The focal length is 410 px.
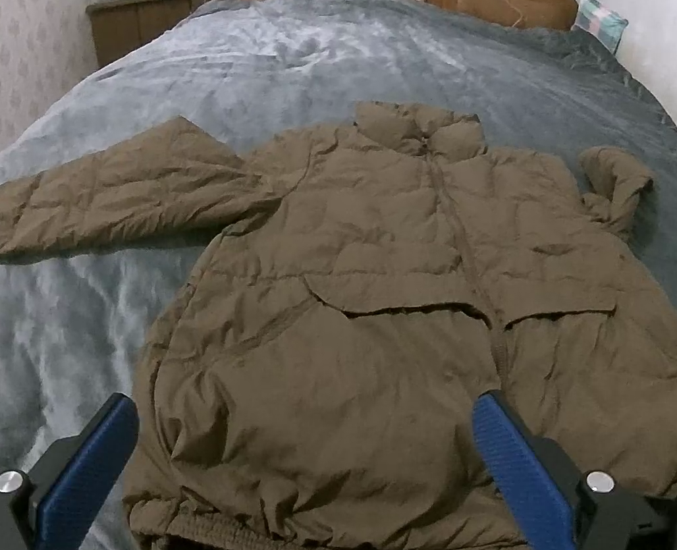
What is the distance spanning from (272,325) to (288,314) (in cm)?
1.7

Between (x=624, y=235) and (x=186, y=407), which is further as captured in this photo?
(x=624, y=235)

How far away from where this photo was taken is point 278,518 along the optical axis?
7.74 inches

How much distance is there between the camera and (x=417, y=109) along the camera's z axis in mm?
655

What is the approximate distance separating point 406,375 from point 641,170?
525mm

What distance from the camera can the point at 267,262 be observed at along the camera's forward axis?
0.370 m

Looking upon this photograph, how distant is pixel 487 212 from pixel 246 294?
12.42 inches

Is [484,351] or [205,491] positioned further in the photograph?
[484,351]

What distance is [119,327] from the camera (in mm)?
332

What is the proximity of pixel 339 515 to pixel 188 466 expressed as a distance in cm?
9.3

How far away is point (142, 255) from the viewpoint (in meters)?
0.389

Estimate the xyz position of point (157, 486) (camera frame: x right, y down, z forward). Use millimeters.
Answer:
(-107, 127, 203)

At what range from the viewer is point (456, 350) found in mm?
297

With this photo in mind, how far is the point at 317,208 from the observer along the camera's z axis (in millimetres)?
442

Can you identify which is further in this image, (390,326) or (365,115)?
(365,115)

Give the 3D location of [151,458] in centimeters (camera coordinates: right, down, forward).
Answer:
(-11.4, 11.4, 21.3)

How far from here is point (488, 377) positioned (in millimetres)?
285
